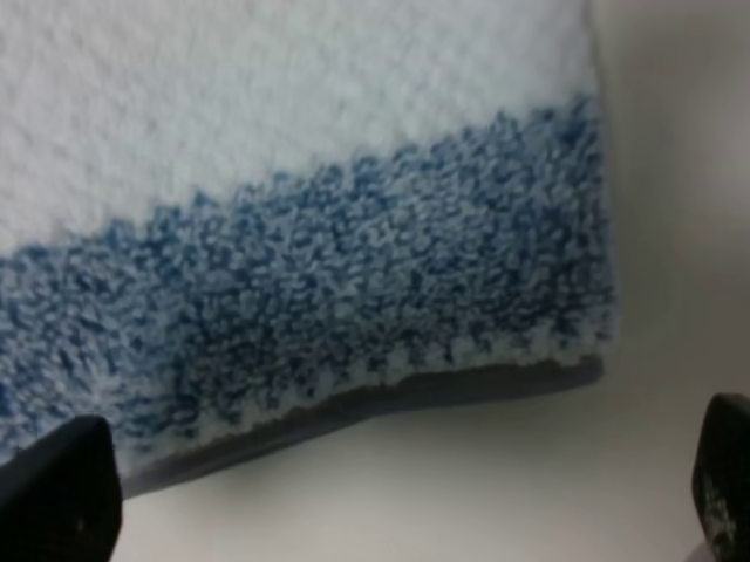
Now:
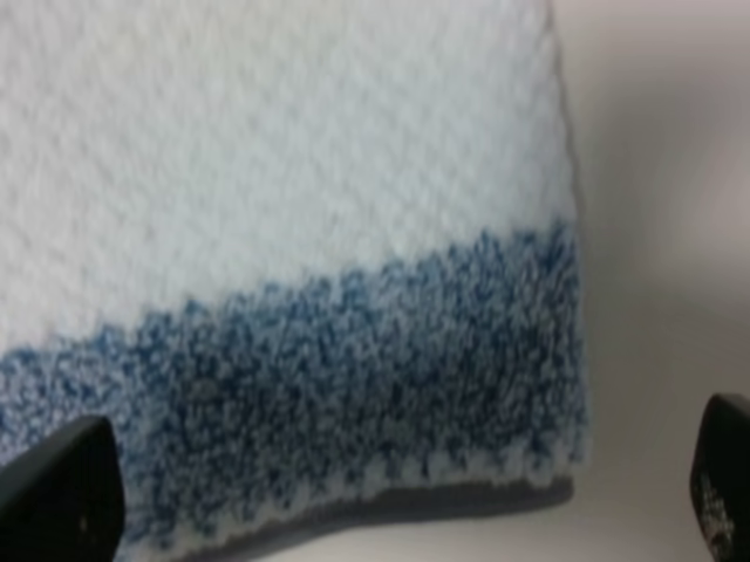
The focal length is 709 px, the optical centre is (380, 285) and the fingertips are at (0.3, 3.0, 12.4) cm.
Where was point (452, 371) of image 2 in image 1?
[472, 256]
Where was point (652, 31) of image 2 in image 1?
out of view
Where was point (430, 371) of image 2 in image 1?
[450, 257]
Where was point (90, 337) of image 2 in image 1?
[100, 232]
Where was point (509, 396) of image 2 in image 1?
[532, 277]
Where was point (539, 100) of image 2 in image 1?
out of view
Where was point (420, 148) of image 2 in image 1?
[428, 24]
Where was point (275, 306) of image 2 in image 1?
[286, 194]
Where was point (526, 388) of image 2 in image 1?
[550, 268]
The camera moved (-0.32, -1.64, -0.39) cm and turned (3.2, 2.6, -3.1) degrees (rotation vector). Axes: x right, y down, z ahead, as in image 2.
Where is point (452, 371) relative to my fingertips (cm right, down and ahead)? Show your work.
Same point in image 1: (472, 256)
Lens distortion: small
Without the rotation = (472, 256) rotated by (-3.2, -2.6, 3.1) degrees = (440, 300)
Shift in y = 300 − 371 = -71 px
Pixels from centre = 300 − 285 = 15 px
Depth = (focal length × move down − pixels from centre × move ahead) ÷ shift = (709 × (-1.64) − 15 × (-0.39)) ÷ (-71) = (-1162.76 − (-5.85)) ÷ (-71) = -1156.91 ÷ (-71) = 16.3 cm
Right of the camera = (x − centre x) × depth ÷ focal length = (452 − 380) × 16.3 ÷ 709 = 1.7 cm
Down from the camera = (y − centre y) × depth ÷ focal length = (371 − 285) × 16.3 ÷ 709 = 2.0 cm
From the fingertips = (right, down, depth) − fingertips = (1.7, 2.0, 16.3) − (0.3, 3.0, 12.4) = (1.4, -1.0, 3.9) cm
If I closed now, would that point be between the fingertips? no
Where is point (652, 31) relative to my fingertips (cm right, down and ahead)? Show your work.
Same point in image 1: out of view, so can't triangulate
Depth ≈ 17.4 cm
Right of the camera = (x − centre x) × depth ÷ focal length = (652 − 380) × 17.4 ÷ 709 = 6.7 cm
Down from the camera = (y − centre y) × depth ÷ focal length = (31 − 285) × 17.4 ÷ 709 = -6.2 cm
From the fingertips = (right, down, depth) − fingertips = (6.7, -6.2, 17.4) − (0.3, 3.0, 12.4) = (6.4, -9.2, 5.0) cm
If I closed now, would that point be between the fingertips? no
